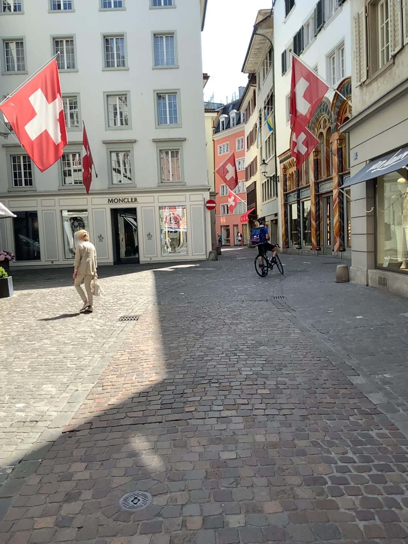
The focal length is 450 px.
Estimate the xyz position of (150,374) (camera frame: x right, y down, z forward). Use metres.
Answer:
(-0.56, 1.08, 4.71)

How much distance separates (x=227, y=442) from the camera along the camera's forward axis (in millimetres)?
3146

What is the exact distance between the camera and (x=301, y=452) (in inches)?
117

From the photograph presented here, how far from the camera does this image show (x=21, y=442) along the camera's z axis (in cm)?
332

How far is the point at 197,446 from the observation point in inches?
122

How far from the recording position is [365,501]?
245 cm

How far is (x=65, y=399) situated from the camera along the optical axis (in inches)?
162

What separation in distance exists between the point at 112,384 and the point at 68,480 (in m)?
1.67

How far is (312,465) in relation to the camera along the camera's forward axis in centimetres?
282

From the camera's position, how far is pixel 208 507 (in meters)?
2.42

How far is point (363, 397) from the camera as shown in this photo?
3938 millimetres

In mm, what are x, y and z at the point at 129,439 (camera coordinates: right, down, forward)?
(-543, 1224, 3270)

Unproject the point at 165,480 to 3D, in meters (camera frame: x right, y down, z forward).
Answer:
(-0.23, 1.26, 2.71)

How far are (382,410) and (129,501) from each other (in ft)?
7.16
